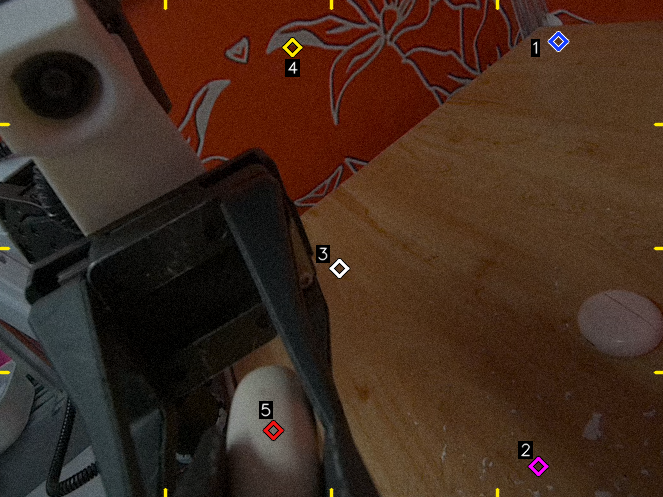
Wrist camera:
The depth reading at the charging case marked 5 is 8.3 cm.
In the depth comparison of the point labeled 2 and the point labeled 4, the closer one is the point labeled 2.
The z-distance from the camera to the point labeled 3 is 57.5 cm.
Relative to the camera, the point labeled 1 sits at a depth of 71.8 cm.
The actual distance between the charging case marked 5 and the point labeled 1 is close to 81.4 cm.
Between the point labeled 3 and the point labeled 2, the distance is 30.6 cm.
